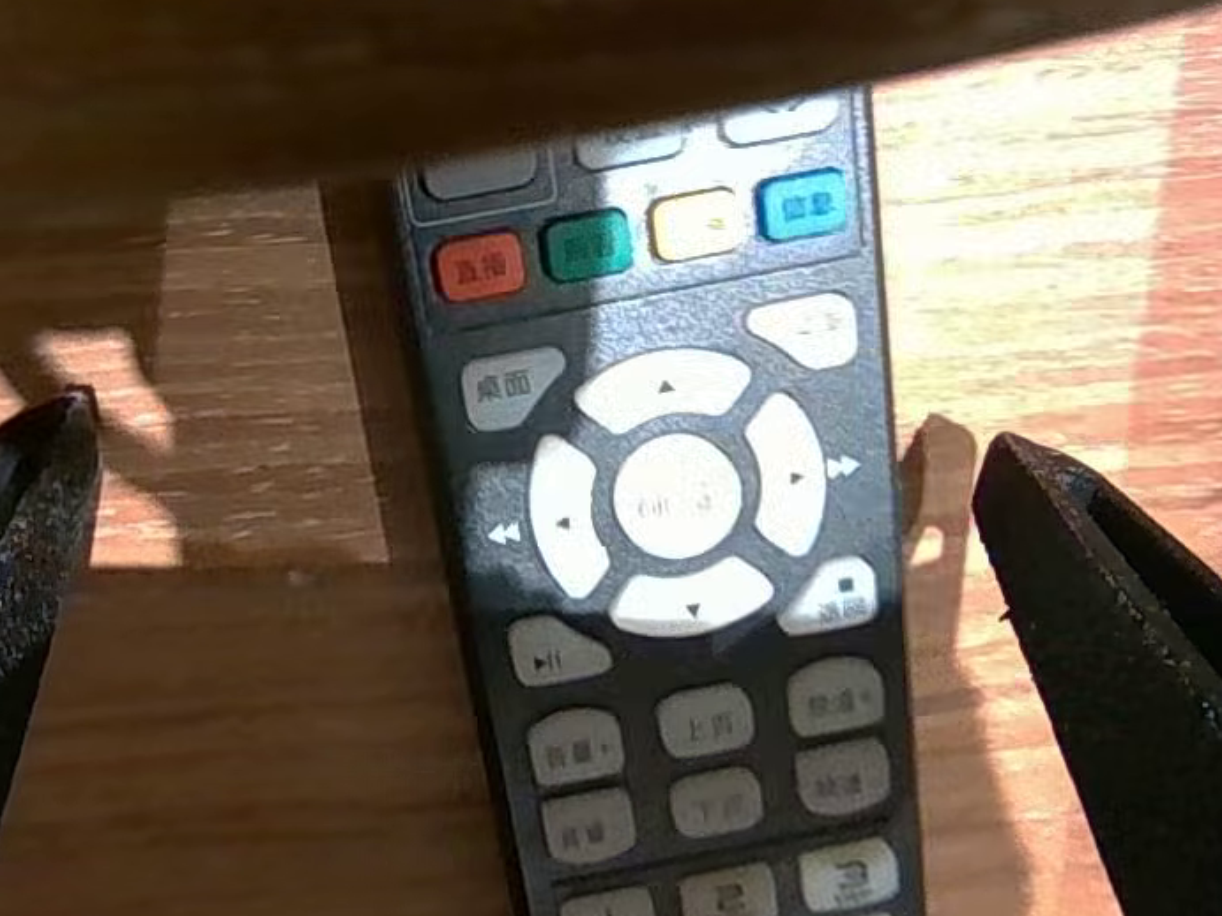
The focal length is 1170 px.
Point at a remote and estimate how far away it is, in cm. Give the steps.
Pixel: (641, 266)
Edge pixels: (463, 630), (898, 598)
Size in the image = √((898 − 463)² + (630 − 598)²) = 436 px
Actual size ≈ 4.7 cm
Distance from the camera = focal length × actual size / size in the image = 1170 × 4.7 / 436 = 12.6 cm
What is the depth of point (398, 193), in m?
0.11
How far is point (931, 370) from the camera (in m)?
0.14
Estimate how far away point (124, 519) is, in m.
0.14
